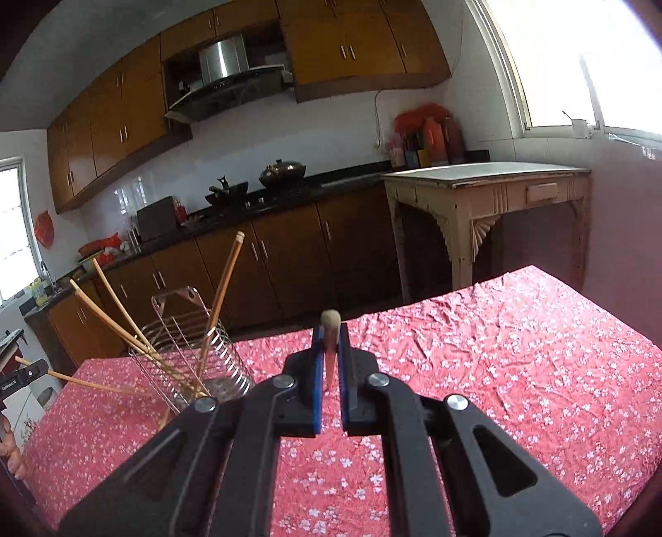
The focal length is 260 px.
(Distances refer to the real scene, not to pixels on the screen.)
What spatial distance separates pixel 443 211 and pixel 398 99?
5.090 feet

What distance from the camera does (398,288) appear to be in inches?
63.84

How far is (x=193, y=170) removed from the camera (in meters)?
1.736

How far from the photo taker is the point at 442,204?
689mm

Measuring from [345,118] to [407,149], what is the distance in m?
0.528

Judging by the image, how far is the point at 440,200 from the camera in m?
0.701

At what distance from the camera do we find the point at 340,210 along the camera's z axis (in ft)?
4.605

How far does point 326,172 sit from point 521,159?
4.518 feet

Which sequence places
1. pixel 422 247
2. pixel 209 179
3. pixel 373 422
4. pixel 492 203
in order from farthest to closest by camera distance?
pixel 209 179 > pixel 422 247 > pixel 492 203 > pixel 373 422

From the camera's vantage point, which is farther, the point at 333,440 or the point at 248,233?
the point at 248,233

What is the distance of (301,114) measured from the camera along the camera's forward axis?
5.483 ft

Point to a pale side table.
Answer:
(487, 186)

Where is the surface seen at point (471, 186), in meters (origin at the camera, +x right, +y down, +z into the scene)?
(0.389, -0.227, 0.595)

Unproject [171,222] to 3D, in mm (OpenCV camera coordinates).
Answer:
(-1306, -389, 1786)

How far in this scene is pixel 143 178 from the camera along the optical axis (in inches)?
66.69

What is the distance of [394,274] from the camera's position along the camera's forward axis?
1.586 m

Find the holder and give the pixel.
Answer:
(195,355)

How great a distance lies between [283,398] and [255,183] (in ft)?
6.483

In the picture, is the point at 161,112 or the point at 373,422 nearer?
the point at 373,422
